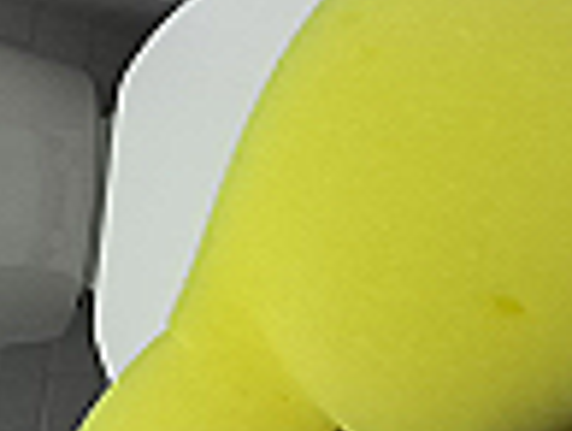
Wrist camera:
the lid seen at (179, 132) camera depth ... 16 inches
real distance the lid seen at (179, 132) to the surface at (61, 280) ... 11 inches
more distant of the surface at (221, 26) / the surface at (85, 309) ... the surface at (85, 309)
farthest of the surface at (156, 268) and the surface at (61, 280) ... the surface at (61, 280)
the surface at (156, 268) to the surface at (67, 185) straight line ... 8 inches
